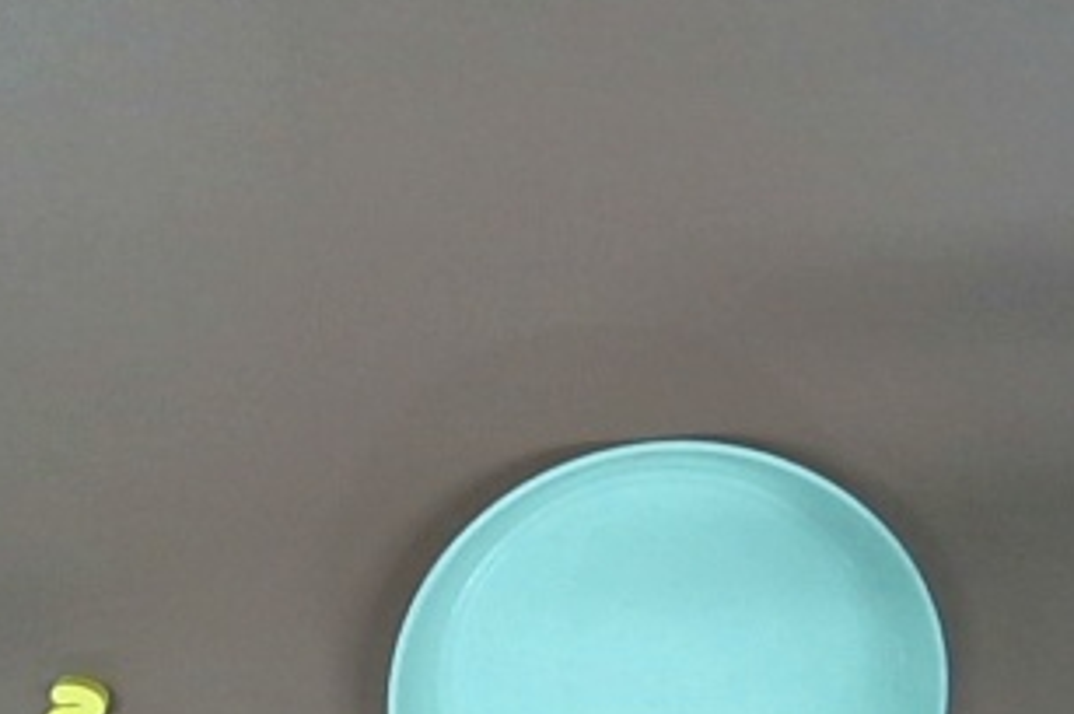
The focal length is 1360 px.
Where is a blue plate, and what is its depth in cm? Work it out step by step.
Pixel: (673, 670)
Edge pixels: (390, 696), (946, 696)
Apparent size = 946 - 390 = 556 px
True size: about 19.7 cm
Distance from the camera = focal length * true size / apparent size = 1360 * 19.7 / 556 = 48.2 cm
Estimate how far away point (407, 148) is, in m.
0.449
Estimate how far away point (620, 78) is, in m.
0.446
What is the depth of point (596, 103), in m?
0.447
